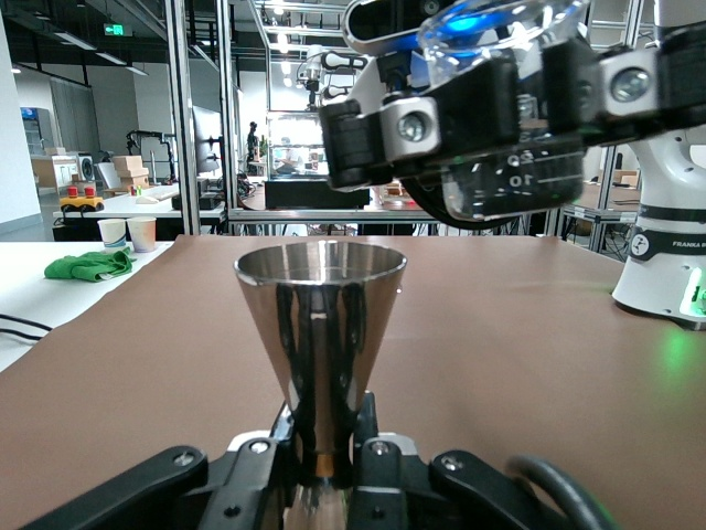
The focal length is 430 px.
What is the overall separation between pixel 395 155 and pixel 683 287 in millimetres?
755

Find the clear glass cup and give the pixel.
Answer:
[496, 178]

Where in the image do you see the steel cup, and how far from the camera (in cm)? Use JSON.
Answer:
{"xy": [320, 354], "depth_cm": 11.2}

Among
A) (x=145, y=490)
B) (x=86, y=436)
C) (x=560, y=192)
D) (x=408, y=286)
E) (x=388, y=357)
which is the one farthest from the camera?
(x=408, y=286)

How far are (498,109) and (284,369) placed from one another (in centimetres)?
10.1

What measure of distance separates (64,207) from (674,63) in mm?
2143

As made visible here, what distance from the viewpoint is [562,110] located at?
0.139m

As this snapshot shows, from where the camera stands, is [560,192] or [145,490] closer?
[145,490]

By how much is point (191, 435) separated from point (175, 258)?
72.6cm

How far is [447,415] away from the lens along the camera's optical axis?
0.457 meters

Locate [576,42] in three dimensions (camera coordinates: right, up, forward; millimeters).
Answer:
(72, 74, 138)

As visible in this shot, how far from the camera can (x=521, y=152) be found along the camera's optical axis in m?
0.152

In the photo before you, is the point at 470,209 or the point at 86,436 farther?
the point at 86,436

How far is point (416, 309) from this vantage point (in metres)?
0.759

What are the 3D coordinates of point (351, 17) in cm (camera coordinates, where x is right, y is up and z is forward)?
(-0.3, 12.7, 21.4)

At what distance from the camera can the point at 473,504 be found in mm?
97

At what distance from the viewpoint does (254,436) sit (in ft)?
0.412

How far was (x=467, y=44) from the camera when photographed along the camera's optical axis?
166mm

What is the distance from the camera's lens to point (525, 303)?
0.801 m
